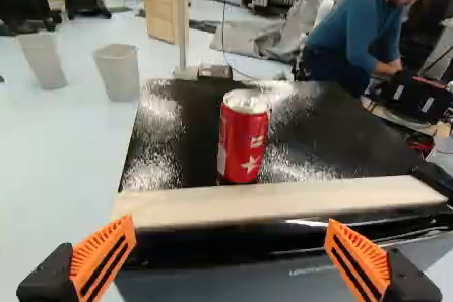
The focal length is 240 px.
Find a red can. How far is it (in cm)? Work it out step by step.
Location: (245, 114)
Endpoints: (219, 134), (266, 138)
Span in pixels = sqrt((266 - 219)^2 + (138 - 134)^2) = 47 px
True span ≈ 5.5 cm
Depth = focal length * true span / span in pixels = 240 * 5.5 / 47 = 28.1 cm
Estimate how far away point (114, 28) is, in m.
3.621
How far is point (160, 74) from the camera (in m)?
2.569
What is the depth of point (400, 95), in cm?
140.0
